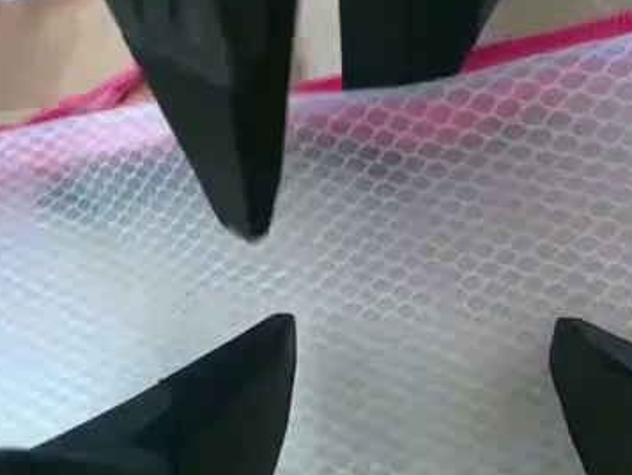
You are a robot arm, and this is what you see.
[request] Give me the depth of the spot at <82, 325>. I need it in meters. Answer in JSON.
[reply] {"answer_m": 0.158}
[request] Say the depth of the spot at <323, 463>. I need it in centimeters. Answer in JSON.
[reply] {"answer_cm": 12.5}
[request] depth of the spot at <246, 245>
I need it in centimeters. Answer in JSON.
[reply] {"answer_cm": 14.7}
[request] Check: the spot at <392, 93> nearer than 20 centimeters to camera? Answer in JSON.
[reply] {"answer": true}
